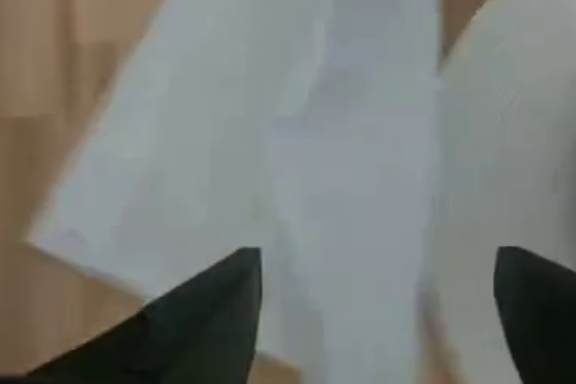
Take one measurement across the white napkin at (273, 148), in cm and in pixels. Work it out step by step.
Physical span ≈ 15.8 cm
Endpoints: (89, 134), (434, 161)
Span in pixels = √((434 − 89)² + (161 − 134)²) = 346 px
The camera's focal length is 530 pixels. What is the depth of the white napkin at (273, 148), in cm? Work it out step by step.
Distance = focal length × physical span ÷ span in pixels = 530 × 15.8 ÷ 346 = 24.2 cm
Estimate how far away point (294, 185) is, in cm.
23.6
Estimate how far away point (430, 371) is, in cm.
21.1
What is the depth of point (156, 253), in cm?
22.2
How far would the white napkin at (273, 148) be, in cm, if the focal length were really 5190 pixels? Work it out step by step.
Distance = focal length × physical span ÷ span in pixels = 5190 × 15.8 ÷ 346 = 237.0 cm
